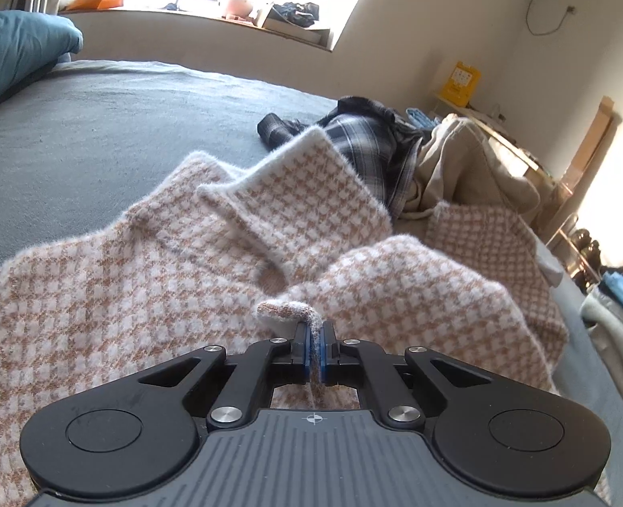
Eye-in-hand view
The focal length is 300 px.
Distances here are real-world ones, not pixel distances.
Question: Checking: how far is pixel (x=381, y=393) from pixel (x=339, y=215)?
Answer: 18.2 centimeters

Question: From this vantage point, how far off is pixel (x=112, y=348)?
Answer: 12.5 centimeters

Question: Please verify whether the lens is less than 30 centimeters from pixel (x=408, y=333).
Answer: Yes

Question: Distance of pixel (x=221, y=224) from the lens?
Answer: 21.0 centimeters

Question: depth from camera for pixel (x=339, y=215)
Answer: 23.9 centimeters

